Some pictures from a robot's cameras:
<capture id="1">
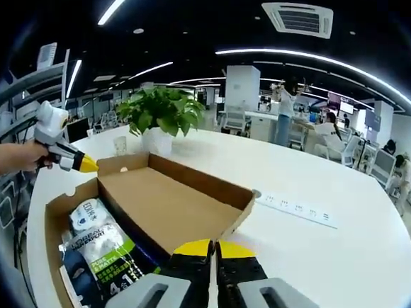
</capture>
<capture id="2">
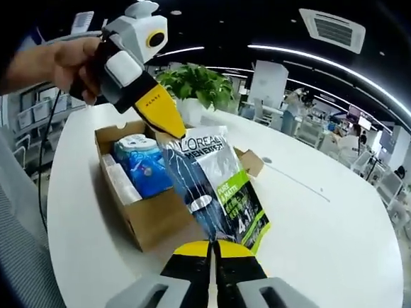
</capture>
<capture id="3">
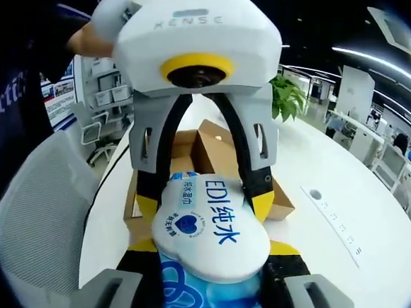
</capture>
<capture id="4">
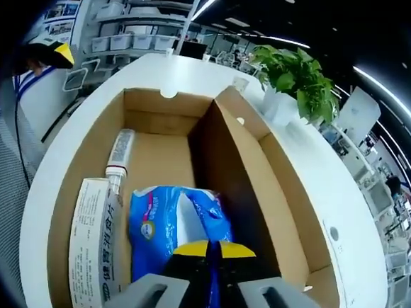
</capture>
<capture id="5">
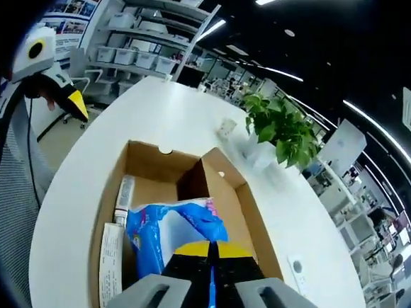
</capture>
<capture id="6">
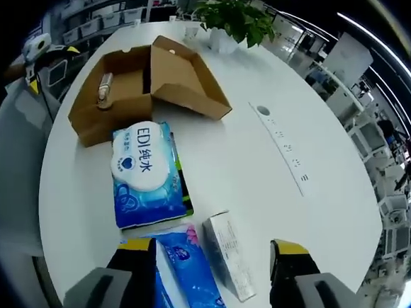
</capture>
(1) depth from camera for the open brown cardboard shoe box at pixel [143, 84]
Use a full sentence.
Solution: From the lens, the open brown cardboard shoe box at pixel [143, 84] is about 0.35 m away.
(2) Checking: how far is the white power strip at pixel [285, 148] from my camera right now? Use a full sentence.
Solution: The z-distance from the camera to the white power strip at pixel [285, 148] is 0.33 m.
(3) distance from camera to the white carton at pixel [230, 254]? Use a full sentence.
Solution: The camera is separated from the white carton at pixel [230, 254] by 0.14 m.
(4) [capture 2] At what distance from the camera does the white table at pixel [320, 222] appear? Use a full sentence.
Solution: Relative to the camera, the white table at pixel [320, 222] sits at a depth of 0.23 m.
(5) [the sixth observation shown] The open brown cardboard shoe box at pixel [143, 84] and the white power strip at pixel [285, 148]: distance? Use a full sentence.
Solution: Going straight from the open brown cardboard shoe box at pixel [143, 84] to the white power strip at pixel [285, 148] covers 0.40 m.
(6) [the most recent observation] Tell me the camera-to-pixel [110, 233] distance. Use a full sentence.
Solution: In camera coordinates, pixel [110, 233] has a depth of 0.17 m.
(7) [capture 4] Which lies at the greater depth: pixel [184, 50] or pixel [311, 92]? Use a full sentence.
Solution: Of pixel [184, 50] and pixel [311, 92], the camera is farther from pixel [184, 50].
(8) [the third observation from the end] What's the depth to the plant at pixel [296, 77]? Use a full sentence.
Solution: Looking through the camera, the plant at pixel [296, 77] is about 0.37 m away.
